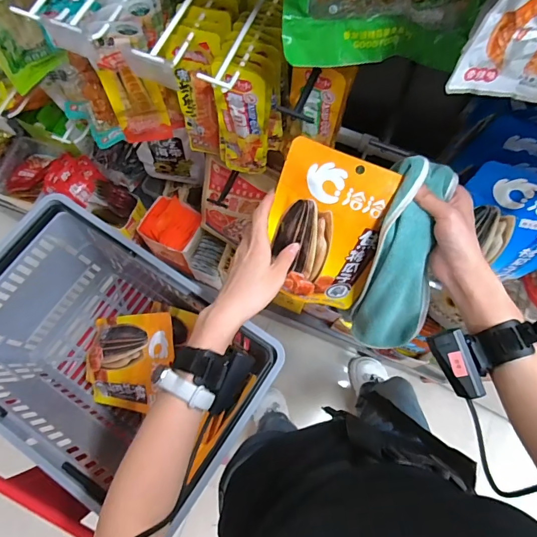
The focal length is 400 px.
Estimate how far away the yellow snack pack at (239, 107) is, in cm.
58.5
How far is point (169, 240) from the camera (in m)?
0.977
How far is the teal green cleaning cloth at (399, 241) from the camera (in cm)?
47.4
